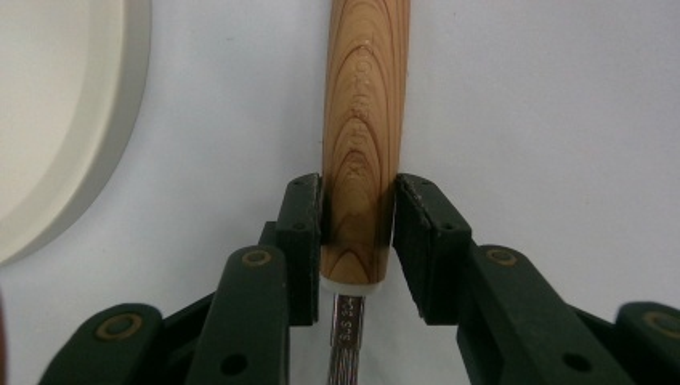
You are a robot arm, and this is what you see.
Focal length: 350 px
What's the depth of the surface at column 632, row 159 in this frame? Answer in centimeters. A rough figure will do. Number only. 11
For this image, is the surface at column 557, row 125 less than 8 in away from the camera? Yes
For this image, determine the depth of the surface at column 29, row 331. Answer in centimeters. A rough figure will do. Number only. 14
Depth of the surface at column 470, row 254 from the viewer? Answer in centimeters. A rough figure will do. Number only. 7
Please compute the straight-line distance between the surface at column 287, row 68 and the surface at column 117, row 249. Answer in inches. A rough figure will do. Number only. 4
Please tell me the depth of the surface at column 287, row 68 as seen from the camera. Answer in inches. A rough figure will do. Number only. 4
